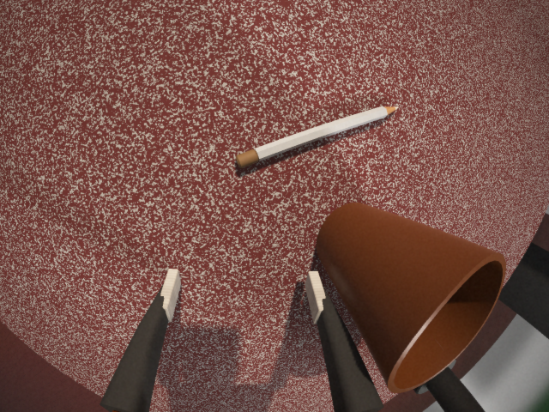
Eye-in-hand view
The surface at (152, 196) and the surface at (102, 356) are 6.0 inches apart.
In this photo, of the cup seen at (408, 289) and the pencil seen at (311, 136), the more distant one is the pencil.
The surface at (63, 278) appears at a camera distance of 4.8 inches.
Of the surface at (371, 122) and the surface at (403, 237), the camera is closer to the surface at (403, 237).
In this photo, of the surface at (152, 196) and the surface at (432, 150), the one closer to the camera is the surface at (152, 196).
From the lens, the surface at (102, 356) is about 5.8 inches away.
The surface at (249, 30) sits 4.4 inches from the camera.
